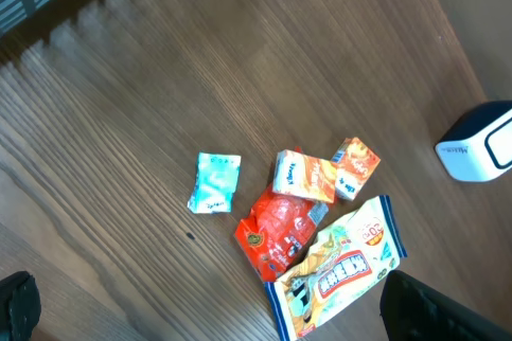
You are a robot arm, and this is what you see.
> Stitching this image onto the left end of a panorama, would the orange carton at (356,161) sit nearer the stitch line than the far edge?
yes
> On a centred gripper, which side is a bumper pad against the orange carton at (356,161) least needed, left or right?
left
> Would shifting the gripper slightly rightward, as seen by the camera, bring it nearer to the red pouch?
yes
